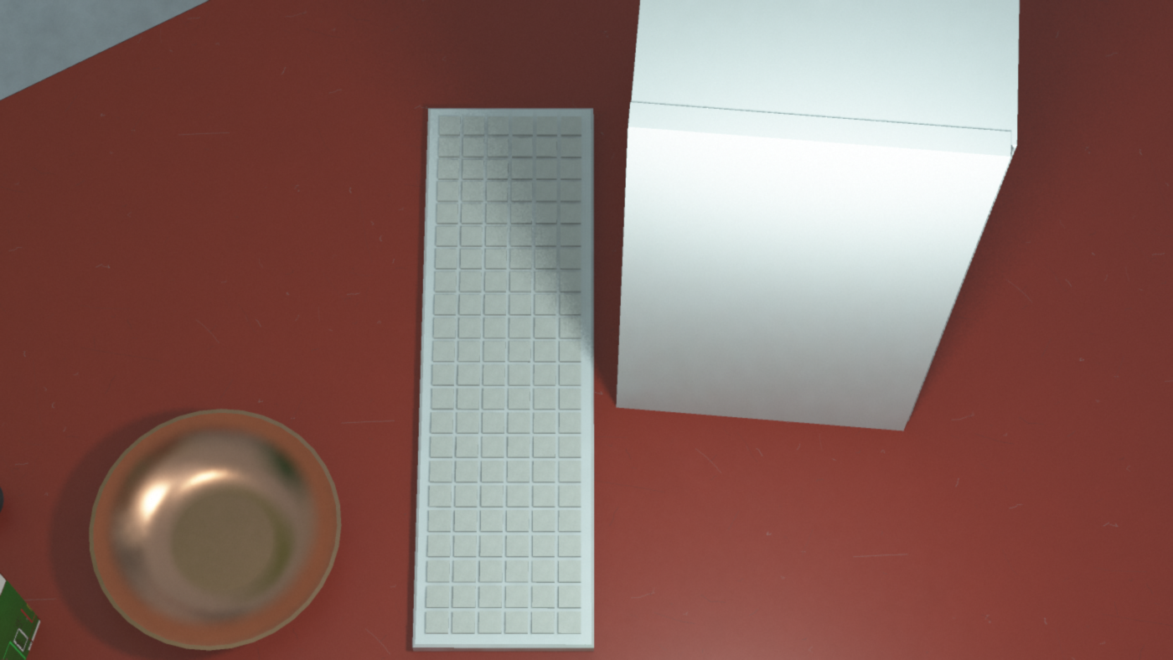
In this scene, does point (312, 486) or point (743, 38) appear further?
point (312, 486)

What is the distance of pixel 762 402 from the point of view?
5.519 ft

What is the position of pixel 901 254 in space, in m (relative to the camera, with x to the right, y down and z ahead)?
(0.195, -0.047, 1.420)

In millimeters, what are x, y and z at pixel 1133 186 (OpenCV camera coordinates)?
(428, -112, 1789)

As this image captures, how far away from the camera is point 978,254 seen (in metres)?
1.767

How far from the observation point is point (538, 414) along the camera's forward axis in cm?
169.9

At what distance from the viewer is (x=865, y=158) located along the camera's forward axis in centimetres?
130.4

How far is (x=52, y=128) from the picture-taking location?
1806 mm

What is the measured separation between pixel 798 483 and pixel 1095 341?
257 mm

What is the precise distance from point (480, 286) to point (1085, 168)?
19.10 inches

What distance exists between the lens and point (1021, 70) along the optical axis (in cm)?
182.8

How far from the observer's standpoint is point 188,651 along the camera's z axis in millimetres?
1647

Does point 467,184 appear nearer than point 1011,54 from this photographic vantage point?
No

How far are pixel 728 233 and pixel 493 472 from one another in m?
0.351

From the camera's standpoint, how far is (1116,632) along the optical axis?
1.654 metres

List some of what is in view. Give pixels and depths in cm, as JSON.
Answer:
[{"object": "keyboard", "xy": [507, 384], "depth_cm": 171.1}]

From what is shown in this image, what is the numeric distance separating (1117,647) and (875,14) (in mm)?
569

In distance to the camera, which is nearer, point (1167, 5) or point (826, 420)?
point (826, 420)
